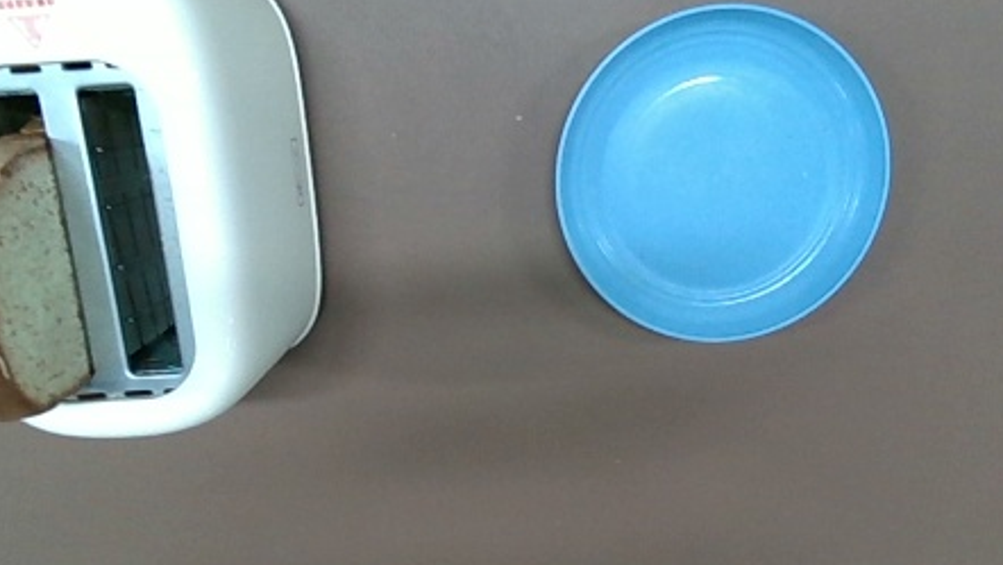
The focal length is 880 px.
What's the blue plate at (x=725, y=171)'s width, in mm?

roughly 199 millimeters

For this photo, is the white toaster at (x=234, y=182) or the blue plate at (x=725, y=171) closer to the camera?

the white toaster

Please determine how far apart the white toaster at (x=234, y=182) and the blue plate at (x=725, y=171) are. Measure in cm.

roughly 28.9 centimeters

